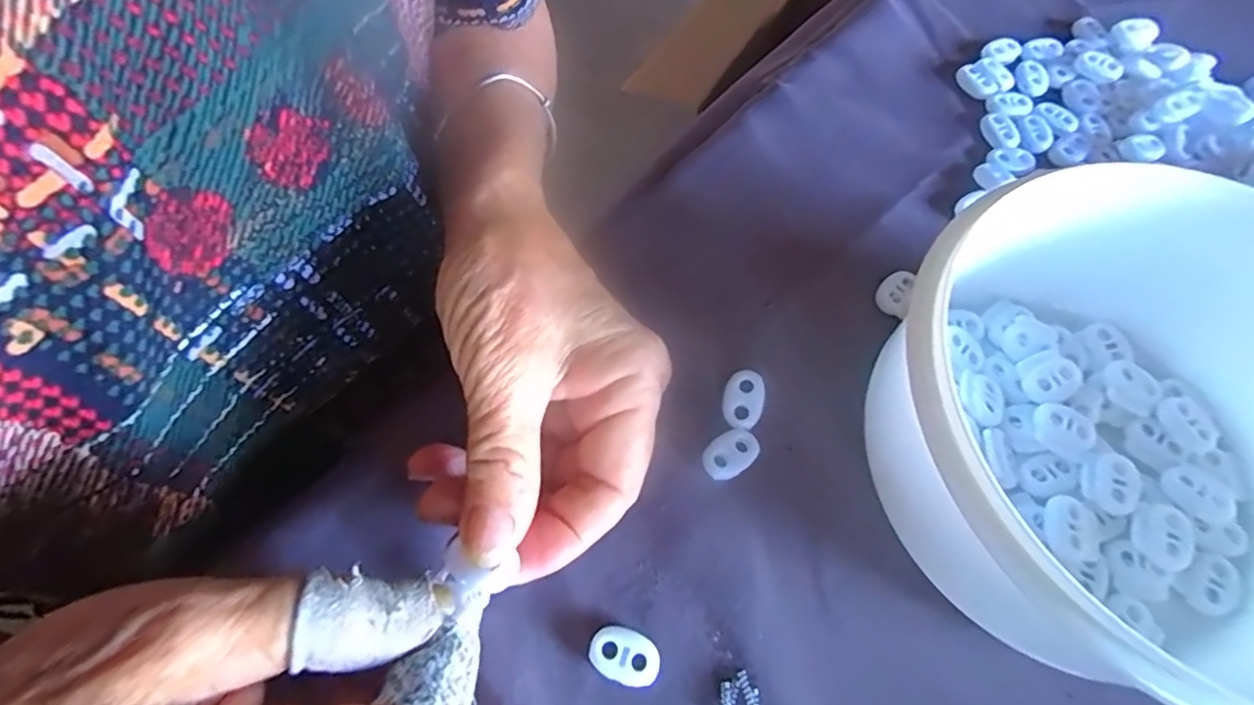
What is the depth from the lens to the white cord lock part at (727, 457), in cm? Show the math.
Edges: (706, 471), (754, 436)
Real size across the view ≈ 2.3 cm
Apparent size = √((754 − 706)² + (471 − 436)²) = 59 px
Focal length ≈ 590 px
Distance from the camera = focal length × real size ÷ apparent size = 590 × 2.3 ÷ 59 = 23.0 cm
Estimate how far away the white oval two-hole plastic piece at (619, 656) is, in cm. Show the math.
Edges: (587, 656), (660, 656)
Real size across the view ≈ 2.3 cm
Apparent size = 660 − 587 = 73 px
Distance from the camera = focal length × real size ÷ apparent size = 590 × 2.3 ÷ 73 = 18.6 cm
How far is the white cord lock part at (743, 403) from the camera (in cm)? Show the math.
Edges: (745, 369), (745, 429)
Real size across the view ≈ 2.3 cm
Apparent size = 429 − 369 = 60 px
Distance from the camera = focal length × real size ÷ apparent size = 590 × 2.3 ÷ 60 = 22.6 cm
